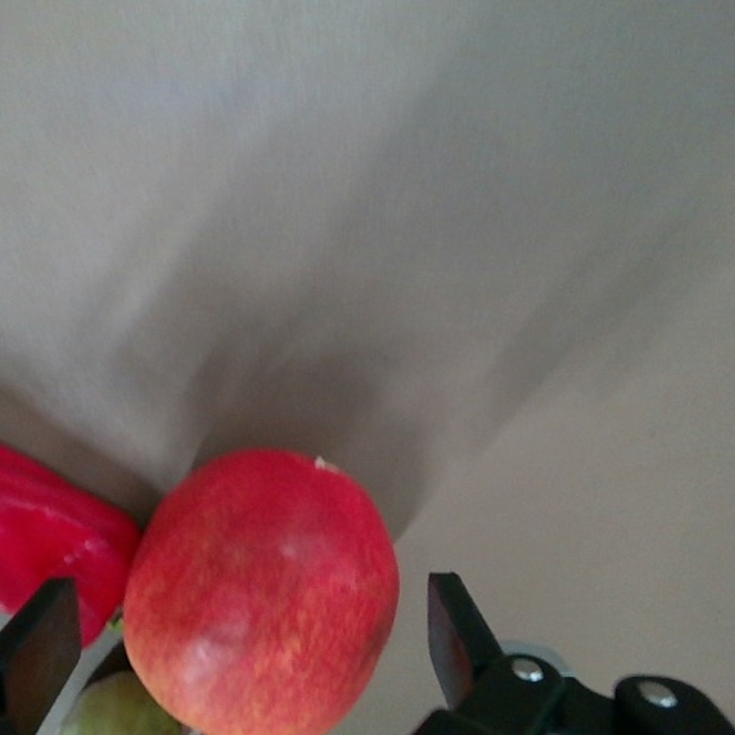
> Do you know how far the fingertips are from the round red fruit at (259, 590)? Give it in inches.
1.3 inches, roughly.
